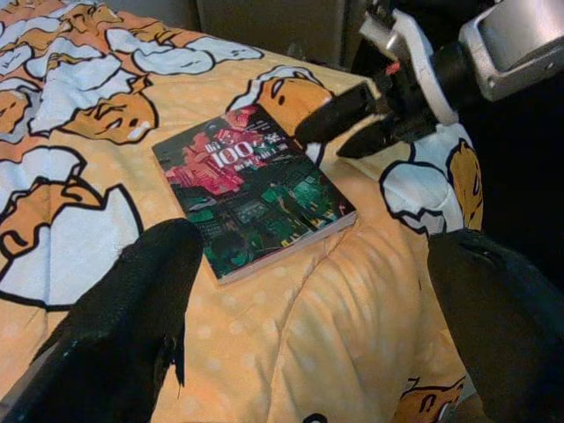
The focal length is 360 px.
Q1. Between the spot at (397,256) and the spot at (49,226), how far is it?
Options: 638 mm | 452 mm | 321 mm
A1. 321 mm

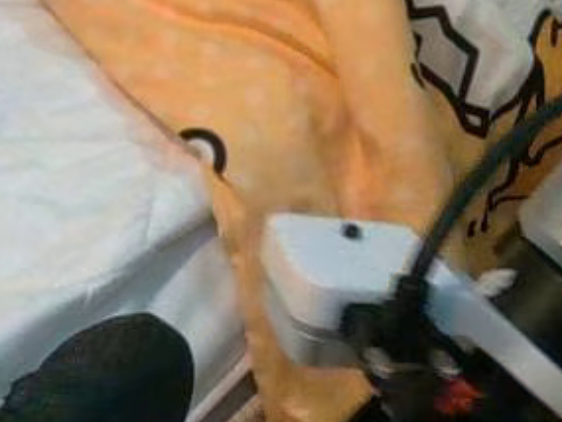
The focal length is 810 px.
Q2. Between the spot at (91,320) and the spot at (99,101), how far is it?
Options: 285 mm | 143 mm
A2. 143 mm

